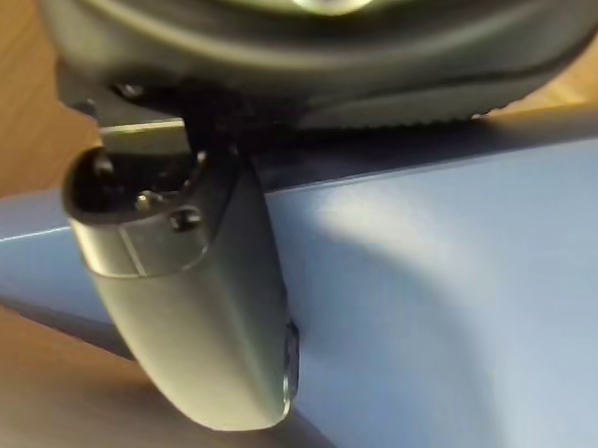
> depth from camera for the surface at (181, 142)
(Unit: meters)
Approx. 0.050 meters
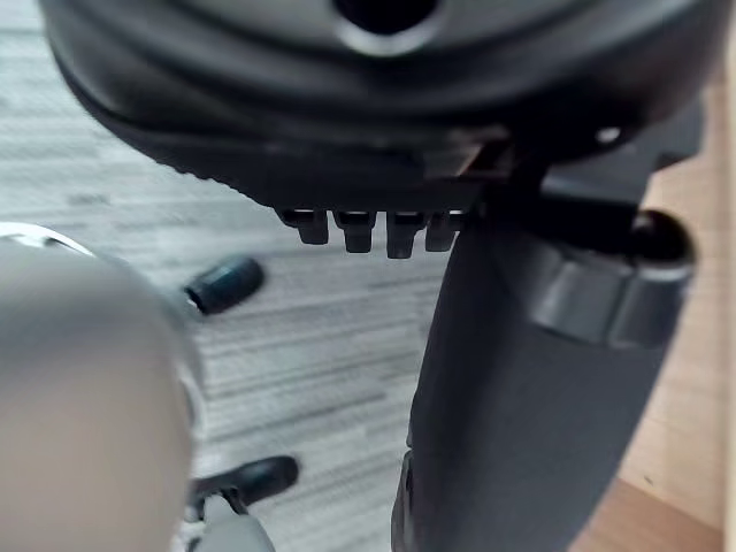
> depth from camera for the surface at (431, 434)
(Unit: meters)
Approx. 0.059 meters
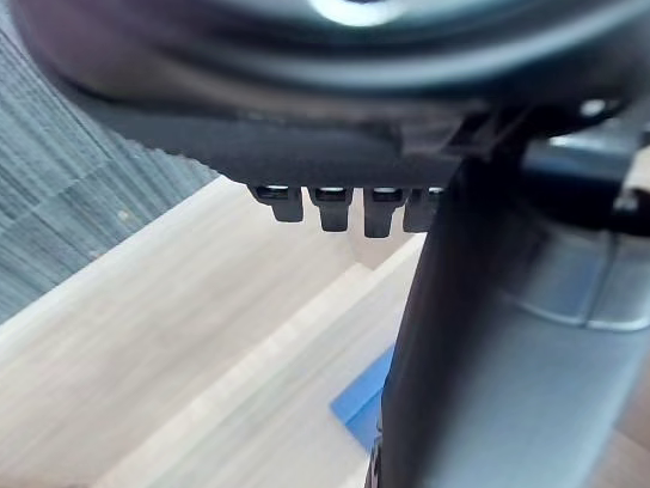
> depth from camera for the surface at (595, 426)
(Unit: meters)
Approx. 0.041 meters
